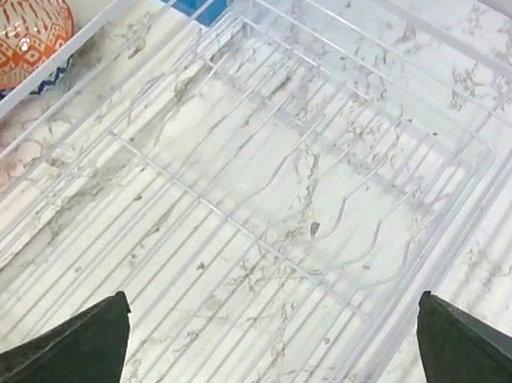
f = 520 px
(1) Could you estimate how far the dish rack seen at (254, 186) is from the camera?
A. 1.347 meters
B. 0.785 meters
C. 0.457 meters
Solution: C
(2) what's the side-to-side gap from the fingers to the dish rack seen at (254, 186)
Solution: 0.017 meters left
